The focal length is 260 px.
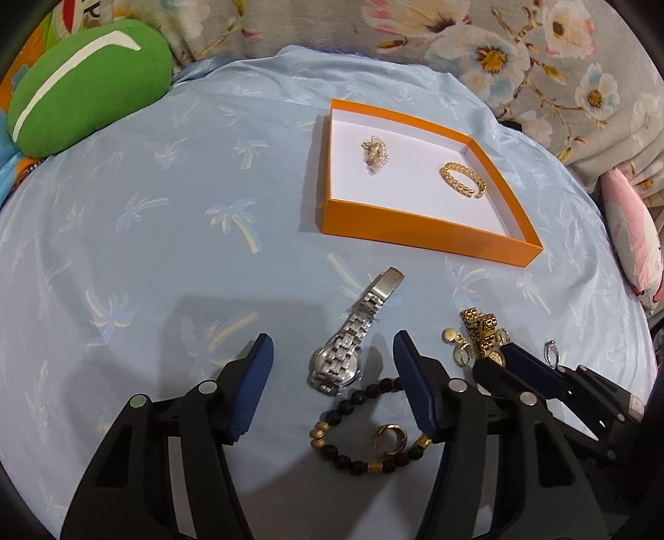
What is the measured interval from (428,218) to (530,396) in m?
0.126

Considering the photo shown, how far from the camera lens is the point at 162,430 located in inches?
2.30

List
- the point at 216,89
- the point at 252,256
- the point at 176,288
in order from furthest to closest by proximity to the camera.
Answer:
1. the point at 216,89
2. the point at 252,256
3. the point at 176,288

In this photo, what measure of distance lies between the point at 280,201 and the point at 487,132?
37.6cm

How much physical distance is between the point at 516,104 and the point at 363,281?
581mm

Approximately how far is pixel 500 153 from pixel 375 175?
0.880ft

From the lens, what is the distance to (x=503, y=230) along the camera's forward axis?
227 millimetres

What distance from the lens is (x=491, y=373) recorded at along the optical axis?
0.388 ft

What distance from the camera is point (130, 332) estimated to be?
4.27 inches

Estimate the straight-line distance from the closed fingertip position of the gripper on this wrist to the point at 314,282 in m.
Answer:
0.036

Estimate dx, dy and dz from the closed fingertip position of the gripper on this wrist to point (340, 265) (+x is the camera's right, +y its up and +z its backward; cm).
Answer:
(0.6, 3.8, -3.2)

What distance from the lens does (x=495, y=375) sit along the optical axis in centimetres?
11.5

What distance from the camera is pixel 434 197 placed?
0.230 meters

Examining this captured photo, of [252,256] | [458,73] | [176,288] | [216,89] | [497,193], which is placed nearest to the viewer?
[176,288]

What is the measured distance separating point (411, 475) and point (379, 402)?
47 millimetres

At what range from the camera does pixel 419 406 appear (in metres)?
0.078

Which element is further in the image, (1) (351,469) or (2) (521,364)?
(2) (521,364)

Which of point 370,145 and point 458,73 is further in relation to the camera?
point 458,73

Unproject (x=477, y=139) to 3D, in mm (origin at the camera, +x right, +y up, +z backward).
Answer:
(236, 212, -327)

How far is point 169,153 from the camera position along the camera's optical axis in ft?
0.656

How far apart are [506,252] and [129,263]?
0.960 ft

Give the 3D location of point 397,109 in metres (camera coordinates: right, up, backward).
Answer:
(0.100, 0.245, -0.327)

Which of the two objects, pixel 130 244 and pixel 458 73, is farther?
pixel 458 73

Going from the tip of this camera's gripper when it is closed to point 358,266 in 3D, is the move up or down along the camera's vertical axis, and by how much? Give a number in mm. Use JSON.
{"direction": "up", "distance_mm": 37}

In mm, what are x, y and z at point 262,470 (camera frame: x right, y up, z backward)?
(-32, -93, -88)

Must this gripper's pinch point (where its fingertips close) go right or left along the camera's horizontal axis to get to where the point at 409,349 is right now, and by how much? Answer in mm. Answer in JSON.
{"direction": "right", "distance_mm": 33}

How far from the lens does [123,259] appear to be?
0.132m
